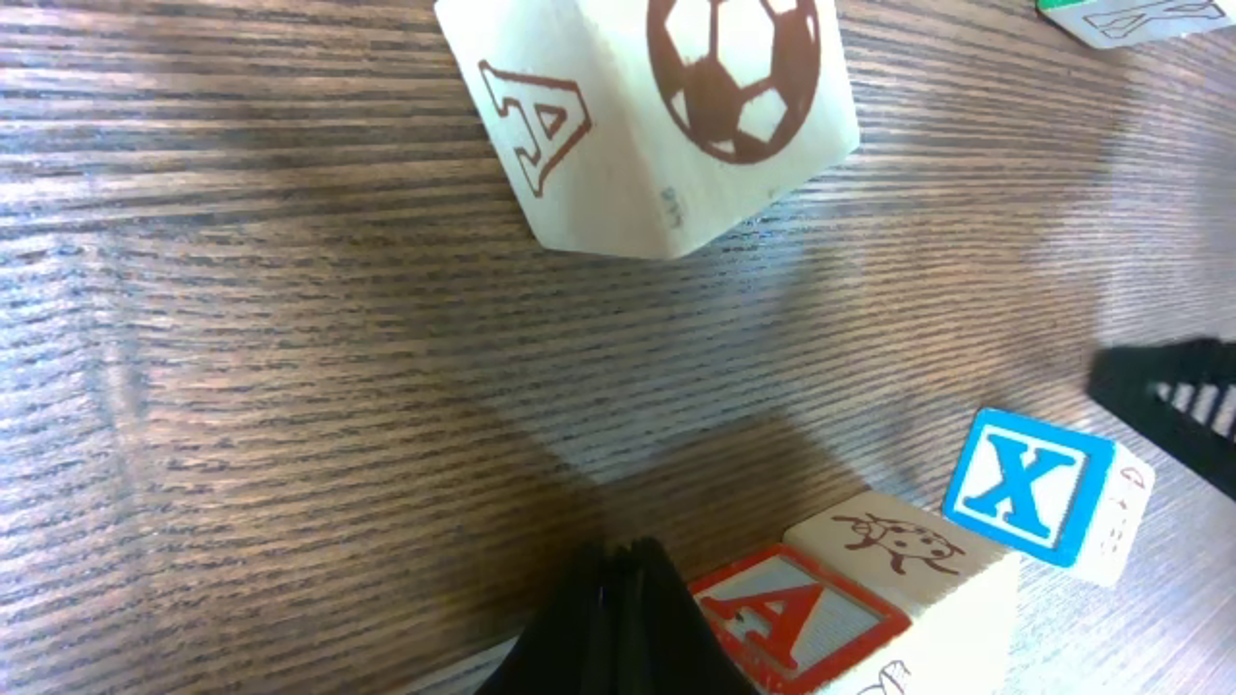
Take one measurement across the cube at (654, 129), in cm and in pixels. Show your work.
Real span ≈ 4.2 cm
Edge pixels: (487, 129), (856, 129)
Span in the image = 856 - 487 = 369 px
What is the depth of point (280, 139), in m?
0.07
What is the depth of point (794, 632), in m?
0.10
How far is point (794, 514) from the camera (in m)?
0.12
